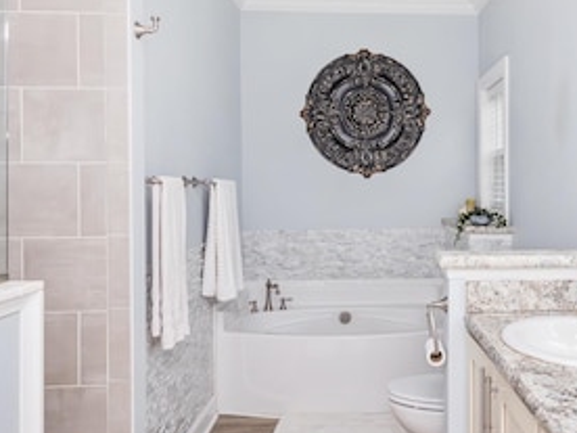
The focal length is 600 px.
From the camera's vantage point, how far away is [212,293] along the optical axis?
10.7 ft

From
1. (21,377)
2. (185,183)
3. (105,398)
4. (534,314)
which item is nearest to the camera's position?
(21,377)

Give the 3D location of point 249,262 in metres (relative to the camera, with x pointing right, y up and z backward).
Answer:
(-0.24, -0.32, -4.37)

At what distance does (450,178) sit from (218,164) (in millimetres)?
1636

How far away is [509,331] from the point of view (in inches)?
60.4

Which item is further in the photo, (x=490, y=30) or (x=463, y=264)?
(x=490, y=30)

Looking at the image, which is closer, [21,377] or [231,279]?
[21,377]

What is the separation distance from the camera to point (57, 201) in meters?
2.20

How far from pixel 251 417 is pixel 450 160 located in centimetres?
216

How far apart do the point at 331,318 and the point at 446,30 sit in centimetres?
221

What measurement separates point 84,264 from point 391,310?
7.88 ft

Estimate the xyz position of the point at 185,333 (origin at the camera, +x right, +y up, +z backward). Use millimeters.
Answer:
(-404, -487, -2654)

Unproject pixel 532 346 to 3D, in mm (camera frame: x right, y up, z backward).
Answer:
(609, -325, -1412)

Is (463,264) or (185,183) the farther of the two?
(185,183)

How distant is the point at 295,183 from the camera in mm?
4346

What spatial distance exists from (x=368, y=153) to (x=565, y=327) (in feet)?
8.98

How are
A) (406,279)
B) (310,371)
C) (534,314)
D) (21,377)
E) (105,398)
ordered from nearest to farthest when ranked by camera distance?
(21,377), (534,314), (105,398), (310,371), (406,279)

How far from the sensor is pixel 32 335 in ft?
4.82

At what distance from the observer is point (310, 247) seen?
4.35 meters

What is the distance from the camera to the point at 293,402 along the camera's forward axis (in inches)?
139

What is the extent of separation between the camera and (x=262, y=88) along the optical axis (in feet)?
14.3

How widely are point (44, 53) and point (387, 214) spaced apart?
263 cm

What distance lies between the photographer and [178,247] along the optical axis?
8.60ft
